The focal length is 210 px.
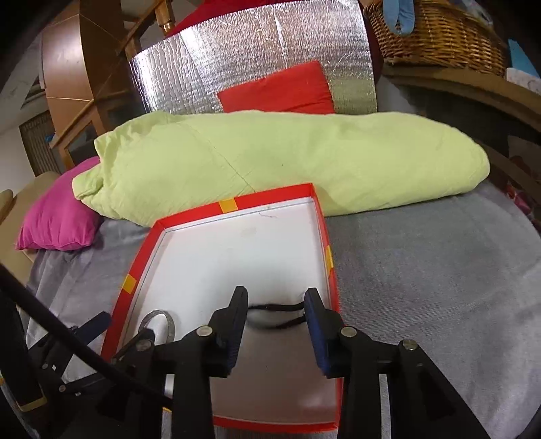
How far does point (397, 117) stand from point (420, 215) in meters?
0.195

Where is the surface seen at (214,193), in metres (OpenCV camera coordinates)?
(-0.087, -0.066, 0.289)

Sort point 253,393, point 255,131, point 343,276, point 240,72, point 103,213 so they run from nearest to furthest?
point 253,393
point 343,276
point 255,131
point 103,213
point 240,72

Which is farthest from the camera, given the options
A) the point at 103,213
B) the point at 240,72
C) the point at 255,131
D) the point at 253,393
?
the point at 240,72

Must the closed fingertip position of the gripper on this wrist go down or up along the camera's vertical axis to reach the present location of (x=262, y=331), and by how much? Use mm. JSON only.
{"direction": "down", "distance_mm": 45}

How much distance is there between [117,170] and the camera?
286 mm

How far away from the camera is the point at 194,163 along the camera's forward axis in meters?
0.271

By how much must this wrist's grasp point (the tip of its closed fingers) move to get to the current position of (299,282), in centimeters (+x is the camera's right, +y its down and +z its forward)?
(2.3, 0.6, 6.8)

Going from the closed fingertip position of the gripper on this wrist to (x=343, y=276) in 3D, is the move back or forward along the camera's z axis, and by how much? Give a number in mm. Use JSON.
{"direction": "forward", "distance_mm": 75}

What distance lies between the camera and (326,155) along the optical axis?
0.253 m

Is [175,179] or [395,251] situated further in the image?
[175,179]

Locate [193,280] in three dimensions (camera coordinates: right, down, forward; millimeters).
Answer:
(-97, 51, 235)

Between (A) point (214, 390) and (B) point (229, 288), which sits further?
(B) point (229, 288)

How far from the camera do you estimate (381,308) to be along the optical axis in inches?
6.61

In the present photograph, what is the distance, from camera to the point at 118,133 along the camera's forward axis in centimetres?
32.7

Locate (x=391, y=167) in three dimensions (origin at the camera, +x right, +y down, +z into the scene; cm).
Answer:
(15.5, -9.4, 23.3)

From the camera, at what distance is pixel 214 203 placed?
294 millimetres

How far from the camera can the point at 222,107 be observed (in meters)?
0.694

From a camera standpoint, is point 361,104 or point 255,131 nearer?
point 255,131

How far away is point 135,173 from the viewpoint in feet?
0.908

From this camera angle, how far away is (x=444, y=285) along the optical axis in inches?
6.35

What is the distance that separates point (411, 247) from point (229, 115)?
0.339 meters

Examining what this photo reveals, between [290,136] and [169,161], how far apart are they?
0.184m

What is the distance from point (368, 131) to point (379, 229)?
146 millimetres

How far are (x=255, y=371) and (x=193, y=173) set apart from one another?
263 mm

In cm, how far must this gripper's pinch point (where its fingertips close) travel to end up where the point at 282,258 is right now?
9.7

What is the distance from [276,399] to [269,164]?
0.266 meters
